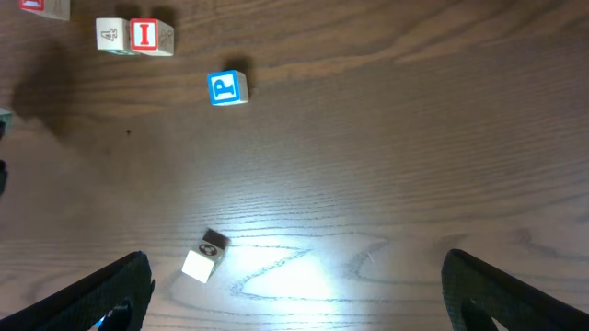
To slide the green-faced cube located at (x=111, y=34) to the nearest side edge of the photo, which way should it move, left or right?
left

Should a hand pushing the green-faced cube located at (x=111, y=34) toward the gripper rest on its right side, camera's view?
no

